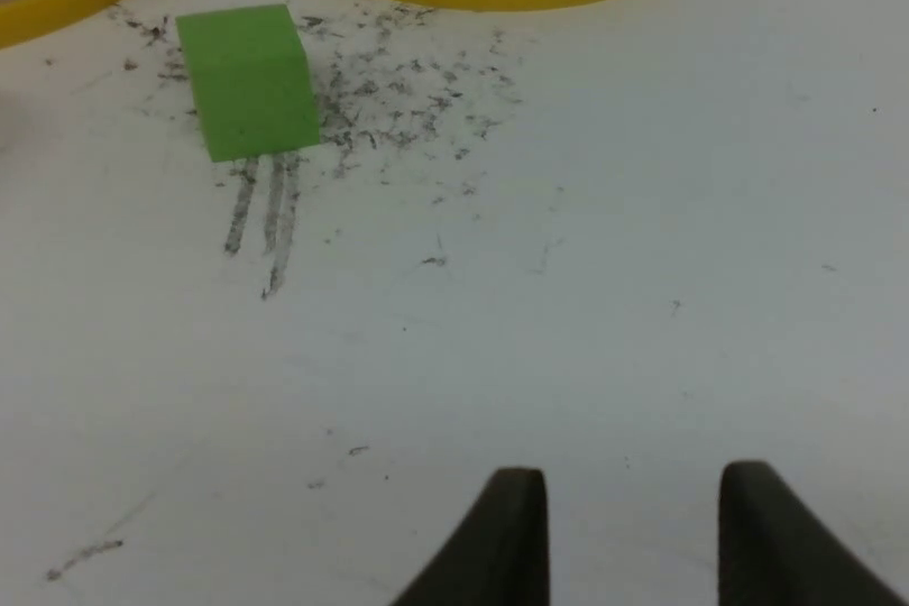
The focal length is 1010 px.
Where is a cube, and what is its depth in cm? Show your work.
Location: (248, 70)
Endpoints: (234, 9), (267, 153)
Span in pixels = √((267 - 234)² + (153 - 9)²) = 148 px
Real span ≈ 4.6 cm
Depth = focal length · real span / span in pixels = 1010 · 4.6 / 148 = 31.4 cm
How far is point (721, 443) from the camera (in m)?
0.265
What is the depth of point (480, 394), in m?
0.270
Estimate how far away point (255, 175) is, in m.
0.328
